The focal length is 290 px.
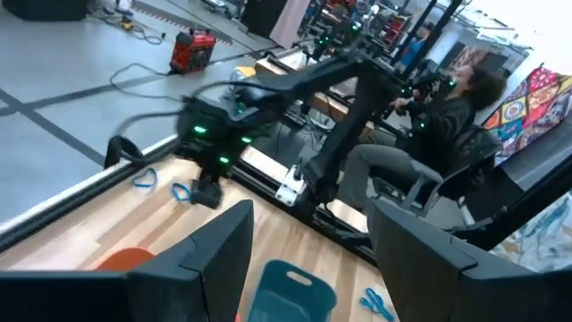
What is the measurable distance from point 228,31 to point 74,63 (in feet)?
10.572

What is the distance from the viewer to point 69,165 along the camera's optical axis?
1.671m

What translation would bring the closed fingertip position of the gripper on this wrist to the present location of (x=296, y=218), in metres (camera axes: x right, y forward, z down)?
(0.011, 0.636, 0.123)

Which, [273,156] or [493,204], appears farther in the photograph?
[493,204]

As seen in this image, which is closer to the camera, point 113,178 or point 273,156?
point 113,178

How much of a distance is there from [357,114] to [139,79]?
278.5 cm

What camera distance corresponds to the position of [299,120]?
290.8 centimetres

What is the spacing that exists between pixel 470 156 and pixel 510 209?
1.511m

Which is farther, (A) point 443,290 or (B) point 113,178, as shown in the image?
(B) point 113,178

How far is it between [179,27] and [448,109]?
13.383 ft

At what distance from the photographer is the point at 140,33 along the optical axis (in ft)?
11.956

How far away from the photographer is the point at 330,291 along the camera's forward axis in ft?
1.690

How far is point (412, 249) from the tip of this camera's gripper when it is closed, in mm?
41

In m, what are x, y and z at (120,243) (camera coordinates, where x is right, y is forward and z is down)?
(-0.290, 0.496, 0.139)

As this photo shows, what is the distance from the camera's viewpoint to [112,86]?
248.2cm

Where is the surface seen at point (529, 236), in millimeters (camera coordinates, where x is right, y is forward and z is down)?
(2071, 2451, 627)

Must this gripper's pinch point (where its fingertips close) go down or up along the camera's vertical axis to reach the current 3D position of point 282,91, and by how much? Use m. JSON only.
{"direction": "up", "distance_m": 0.135}

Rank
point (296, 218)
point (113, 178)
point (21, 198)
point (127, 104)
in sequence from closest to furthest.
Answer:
point (113, 178)
point (296, 218)
point (21, 198)
point (127, 104)

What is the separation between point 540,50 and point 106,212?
476.5 centimetres

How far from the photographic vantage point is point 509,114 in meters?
3.315

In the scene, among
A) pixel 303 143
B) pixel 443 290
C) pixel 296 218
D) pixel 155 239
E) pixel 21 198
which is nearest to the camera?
pixel 443 290

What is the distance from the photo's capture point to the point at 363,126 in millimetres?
612

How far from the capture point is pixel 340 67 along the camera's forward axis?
49.9cm

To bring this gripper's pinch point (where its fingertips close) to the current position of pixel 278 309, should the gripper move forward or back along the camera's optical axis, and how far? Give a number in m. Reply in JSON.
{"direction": "forward", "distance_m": 0.419}

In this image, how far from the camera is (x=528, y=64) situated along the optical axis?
3575mm

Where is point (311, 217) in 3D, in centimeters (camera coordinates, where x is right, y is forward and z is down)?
(6.1, 74.7, 14.0)

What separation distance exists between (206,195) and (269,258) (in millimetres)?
215
